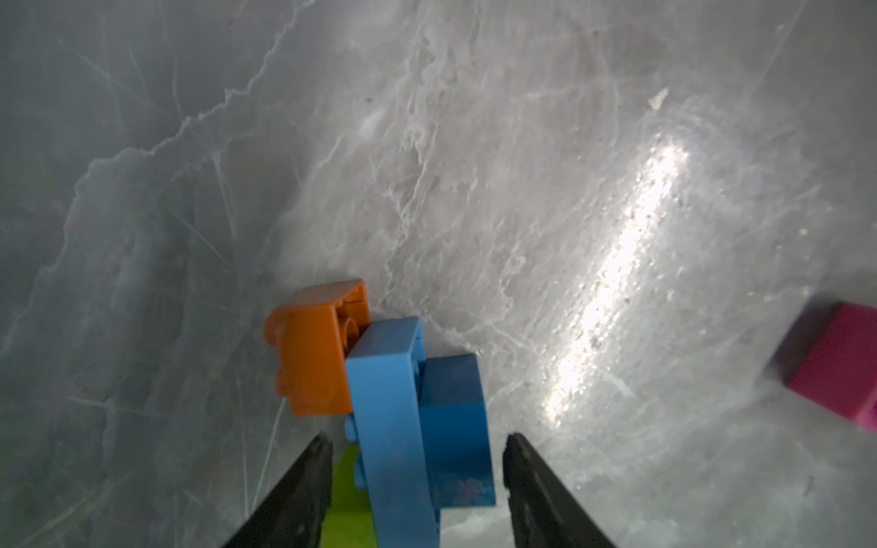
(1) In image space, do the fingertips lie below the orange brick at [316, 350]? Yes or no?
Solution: Yes.
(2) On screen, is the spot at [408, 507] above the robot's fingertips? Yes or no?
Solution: No.
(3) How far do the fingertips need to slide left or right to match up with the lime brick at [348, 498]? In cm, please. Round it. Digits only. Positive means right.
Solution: -2
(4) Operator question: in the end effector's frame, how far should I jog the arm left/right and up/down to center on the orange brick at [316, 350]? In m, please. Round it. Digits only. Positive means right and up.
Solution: -0.03, 0.03
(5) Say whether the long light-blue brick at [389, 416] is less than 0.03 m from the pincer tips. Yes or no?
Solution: Yes.
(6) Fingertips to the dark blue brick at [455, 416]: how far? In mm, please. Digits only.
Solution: 18
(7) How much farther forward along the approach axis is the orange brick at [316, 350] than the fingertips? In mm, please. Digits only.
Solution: 6
